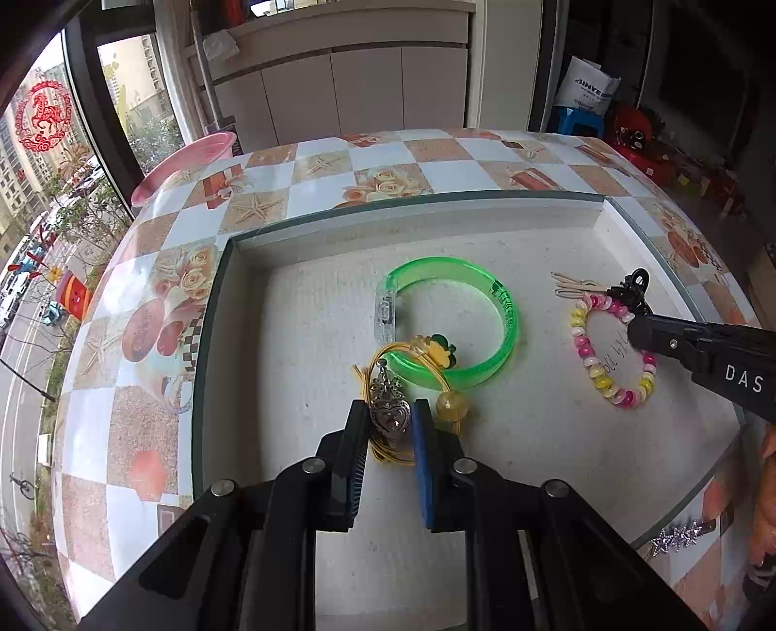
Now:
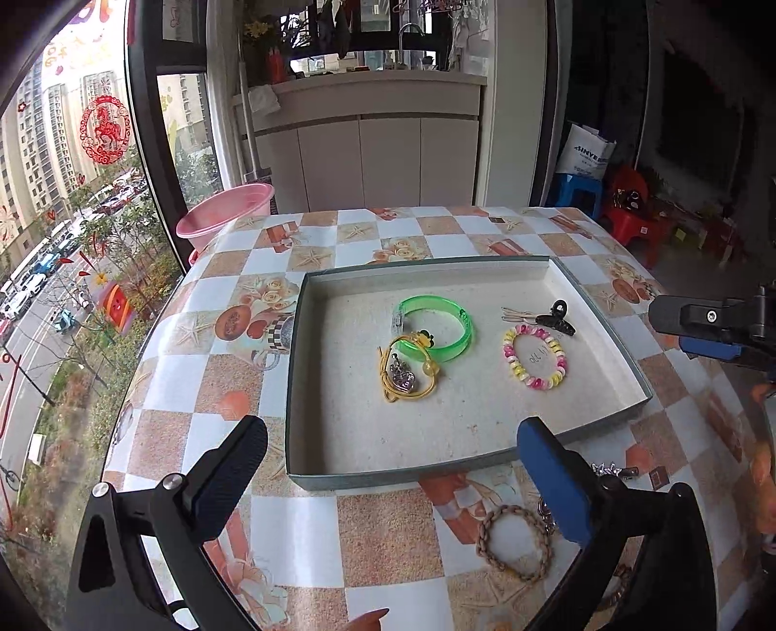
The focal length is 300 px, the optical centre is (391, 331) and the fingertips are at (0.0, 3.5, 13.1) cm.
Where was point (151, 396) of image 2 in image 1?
[66, 454]
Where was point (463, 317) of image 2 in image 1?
[500, 297]
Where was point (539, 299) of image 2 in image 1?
[597, 260]
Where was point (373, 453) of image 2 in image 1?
[355, 570]
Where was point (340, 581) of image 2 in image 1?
out of view
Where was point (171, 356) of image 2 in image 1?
[79, 392]
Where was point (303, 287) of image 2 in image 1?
[224, 260]
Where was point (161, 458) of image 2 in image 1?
[91, 546]
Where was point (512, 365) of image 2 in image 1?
[593, 372]
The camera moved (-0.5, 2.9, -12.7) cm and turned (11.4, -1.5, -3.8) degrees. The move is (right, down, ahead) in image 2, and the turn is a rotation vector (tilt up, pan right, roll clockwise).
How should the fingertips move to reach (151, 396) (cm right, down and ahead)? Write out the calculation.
Same point in image 1: (66, 454)
Lens distortion: too large to triangulate
Depth: about 21.6 cm
Right of the camera: about -23.2 cm
Down from the camera: about 6.2 cm
From the fingertips = (right, down, depth) - fingertips = (-23.2, 6.2, 21.6) - (0.0, 3.5, 13.1) = (-23.2, 2.7, 8.5) cm
Between the fingers? no
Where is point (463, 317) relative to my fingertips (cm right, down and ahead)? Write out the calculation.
Same point in image 1: (500, 297)
Lens distortion: small
Without the rotation = (500, 297) rotated by (-11.4, 1.5, 3.8) degrees = (509, 364)
Parallax in y = 364 - 317 = 47 px
Pixels from centre = 364 - 331 = 33 px
Depth = (focal length * move down - pixels from centre * move ahead) / parallax = (300 * 2.9 - 33 * (-12.7)) / 47 = (870 - (-419.1)) / 47 = 1289.1 / 47 = 27.4 cm
Right of the camera = (x - centre x) * depth / focal length = (463 - 391) * 27.4 / 300 = 6.6 cm
Down from the camera = (y - centre y) * depth / focal length = (317 - 331) * 27.4 / 300 = -1.3 cm
From the fingertips = (right, down, depth) - fingertips = (6.6, -1.3, 27.4) - (0.0, 3.5, 13.1) = (6.6, -4.8, 14.3) cm
Between the fingers? no
